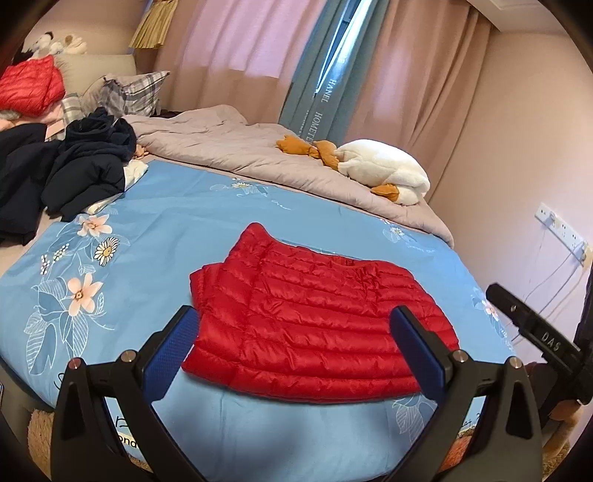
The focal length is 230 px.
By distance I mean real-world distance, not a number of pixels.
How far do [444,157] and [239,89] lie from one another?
1.587 m

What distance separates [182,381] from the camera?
0.220 metres

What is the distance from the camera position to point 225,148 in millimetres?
808

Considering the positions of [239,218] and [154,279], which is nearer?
[154,279]

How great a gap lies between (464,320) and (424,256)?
29.6cm

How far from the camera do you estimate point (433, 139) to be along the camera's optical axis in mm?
1356

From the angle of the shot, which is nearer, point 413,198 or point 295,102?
point 413,198

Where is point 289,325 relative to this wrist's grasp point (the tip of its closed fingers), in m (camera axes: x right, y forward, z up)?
(-0.009, 0.120, -0.061)

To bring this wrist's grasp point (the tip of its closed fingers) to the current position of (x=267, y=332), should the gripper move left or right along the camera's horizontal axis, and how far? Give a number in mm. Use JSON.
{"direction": "left", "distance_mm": 32}

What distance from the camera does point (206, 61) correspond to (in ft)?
3.529

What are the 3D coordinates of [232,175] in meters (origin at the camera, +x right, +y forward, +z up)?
(-0.235, 0.774, 0.241)

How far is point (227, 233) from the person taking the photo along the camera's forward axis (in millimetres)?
497

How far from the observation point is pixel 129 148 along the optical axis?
601 mm

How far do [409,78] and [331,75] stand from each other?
0.560 m

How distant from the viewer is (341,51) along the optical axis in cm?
106.3

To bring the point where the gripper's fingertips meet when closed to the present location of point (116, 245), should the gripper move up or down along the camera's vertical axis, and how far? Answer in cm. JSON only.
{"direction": "up", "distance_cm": 3.0}

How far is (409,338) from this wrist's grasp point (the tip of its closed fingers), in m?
0.067

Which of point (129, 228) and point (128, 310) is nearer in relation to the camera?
point (128, 310)

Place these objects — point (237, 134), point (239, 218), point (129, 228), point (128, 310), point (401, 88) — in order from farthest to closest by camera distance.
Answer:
point (401, 88)
point (237, 134)
point (239, 218)
point (129, 228)
point (128, 310)

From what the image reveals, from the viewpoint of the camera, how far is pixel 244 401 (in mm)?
227

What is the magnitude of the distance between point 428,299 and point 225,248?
41.9 cm

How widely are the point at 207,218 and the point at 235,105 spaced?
46.93 inches

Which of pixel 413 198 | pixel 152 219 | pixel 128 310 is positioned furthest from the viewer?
pixel 413 198

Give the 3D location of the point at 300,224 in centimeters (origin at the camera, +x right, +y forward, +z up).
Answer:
(0.7, 63.1, 5.2)

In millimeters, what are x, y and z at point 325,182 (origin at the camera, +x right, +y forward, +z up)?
(107, 846, 232)

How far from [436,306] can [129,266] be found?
0.576 metres

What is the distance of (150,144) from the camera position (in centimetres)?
69.6
